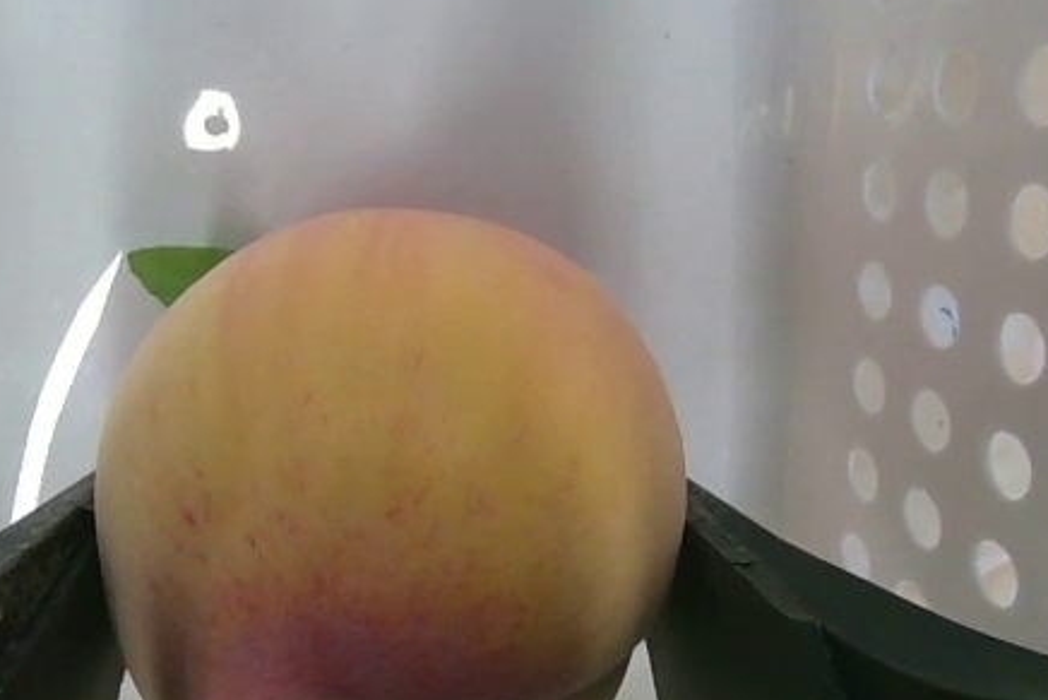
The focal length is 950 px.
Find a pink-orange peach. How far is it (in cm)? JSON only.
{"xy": [385, 443], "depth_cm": 9.3}
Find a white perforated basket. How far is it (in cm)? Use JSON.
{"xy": [1001, 203], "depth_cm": 11.1}
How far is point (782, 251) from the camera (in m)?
0.154
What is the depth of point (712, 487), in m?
0.169
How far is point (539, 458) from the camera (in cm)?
9.5
